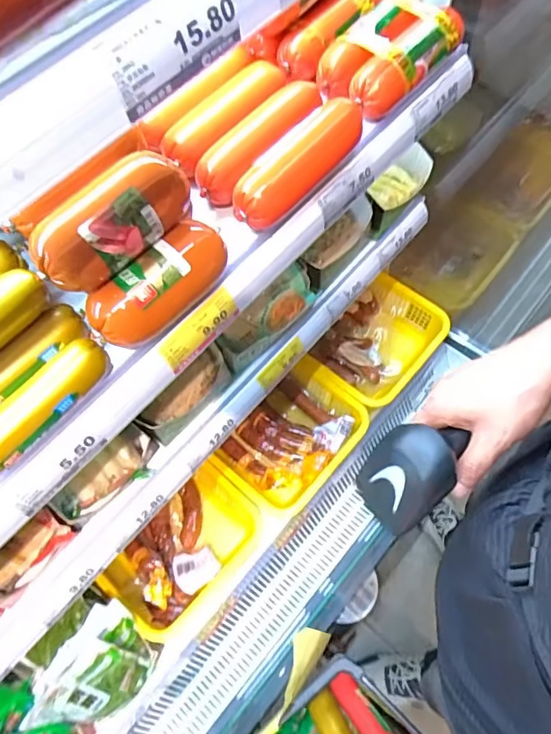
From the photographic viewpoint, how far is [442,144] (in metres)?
0.82

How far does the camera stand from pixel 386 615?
1251 millimetres

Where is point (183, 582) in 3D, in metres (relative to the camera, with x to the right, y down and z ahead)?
(-0.163, 0.382, 0.890)

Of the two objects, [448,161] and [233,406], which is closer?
[233,406]

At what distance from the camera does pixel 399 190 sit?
0.81 m

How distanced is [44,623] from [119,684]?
23.6 centimetres

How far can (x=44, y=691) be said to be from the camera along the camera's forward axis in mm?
722

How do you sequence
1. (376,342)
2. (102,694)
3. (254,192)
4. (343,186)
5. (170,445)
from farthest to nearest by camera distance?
1. (376,342)
2. (102,694)
3. (170,445)
4. (343,186)
5. (254,192)

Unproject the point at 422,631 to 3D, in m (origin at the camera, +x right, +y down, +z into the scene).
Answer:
(0.357, 0.644, 1.220)

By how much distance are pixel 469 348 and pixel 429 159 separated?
19.42 inches

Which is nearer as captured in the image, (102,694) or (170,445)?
(170,445)

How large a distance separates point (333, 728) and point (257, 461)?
453mm

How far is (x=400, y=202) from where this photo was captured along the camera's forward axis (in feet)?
2.63

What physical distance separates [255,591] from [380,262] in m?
0.68

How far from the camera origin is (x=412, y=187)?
81.1 cm

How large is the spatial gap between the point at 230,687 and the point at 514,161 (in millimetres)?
1414

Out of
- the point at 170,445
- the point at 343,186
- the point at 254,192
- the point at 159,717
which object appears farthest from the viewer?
the point at 159,717

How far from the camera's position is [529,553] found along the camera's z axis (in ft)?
1.14

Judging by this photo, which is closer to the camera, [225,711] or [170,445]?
[170,445]

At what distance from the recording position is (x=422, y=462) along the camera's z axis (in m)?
0.41

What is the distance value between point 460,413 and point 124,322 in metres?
0.29

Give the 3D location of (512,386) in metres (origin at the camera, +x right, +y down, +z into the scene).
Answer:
(0.185, 0.015, 0.391)

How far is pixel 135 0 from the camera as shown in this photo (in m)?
0.26
